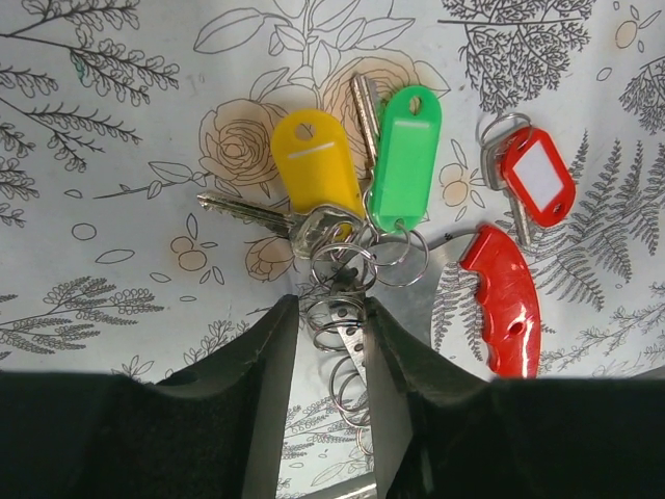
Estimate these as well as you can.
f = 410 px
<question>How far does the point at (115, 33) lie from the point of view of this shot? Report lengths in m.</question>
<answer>about 0.101 metres</answer>
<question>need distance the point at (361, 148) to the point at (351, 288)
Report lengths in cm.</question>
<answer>about 5.2 centimetres</answer>
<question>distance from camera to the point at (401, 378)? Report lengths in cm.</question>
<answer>about 7.6 centimetres</answer>
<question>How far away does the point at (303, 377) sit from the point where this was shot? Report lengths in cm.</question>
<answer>about 17.1 centimetres</answer>
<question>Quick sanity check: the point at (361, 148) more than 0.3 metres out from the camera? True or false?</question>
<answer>false</answer>
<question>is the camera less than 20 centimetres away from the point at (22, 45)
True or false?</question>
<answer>true</answer>
